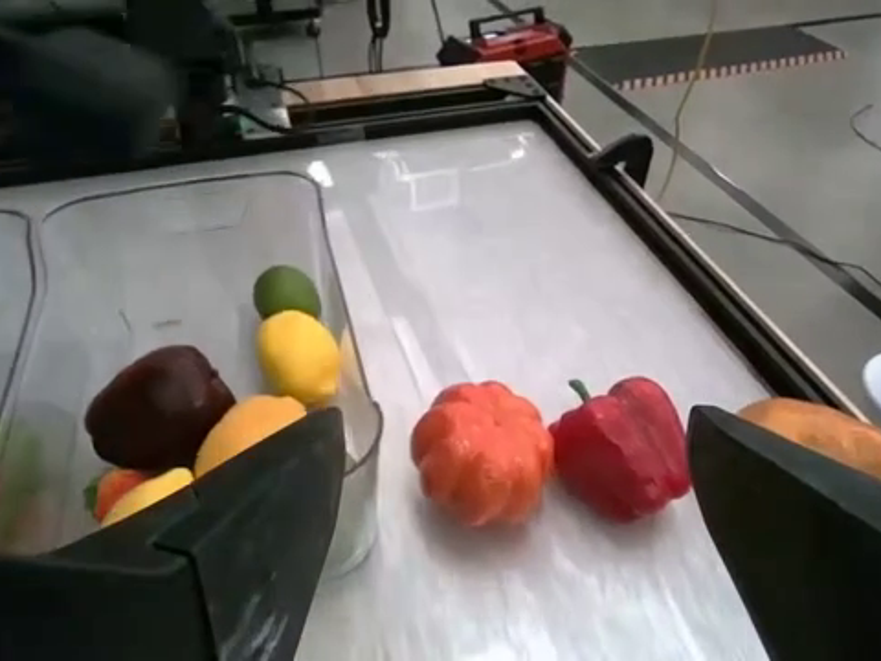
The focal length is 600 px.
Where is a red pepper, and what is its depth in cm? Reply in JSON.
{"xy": [623, 447], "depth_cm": 31.9}
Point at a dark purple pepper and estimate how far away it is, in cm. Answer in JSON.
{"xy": [160, 408], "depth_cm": 32.5}
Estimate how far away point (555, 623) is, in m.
0.31
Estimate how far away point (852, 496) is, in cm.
7.2
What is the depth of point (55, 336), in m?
0.44
